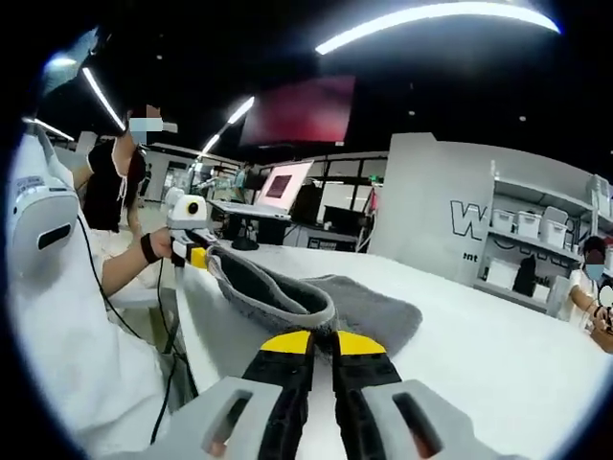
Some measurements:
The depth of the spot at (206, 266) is 26.4 centimetres.
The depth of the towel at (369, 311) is 30.7 centimetres.
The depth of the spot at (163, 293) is 38.2 centimetres.
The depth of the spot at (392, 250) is 289.8 centimetres.
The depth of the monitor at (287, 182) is 82.9 centimetres.
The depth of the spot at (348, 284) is 42.9 centimetres.
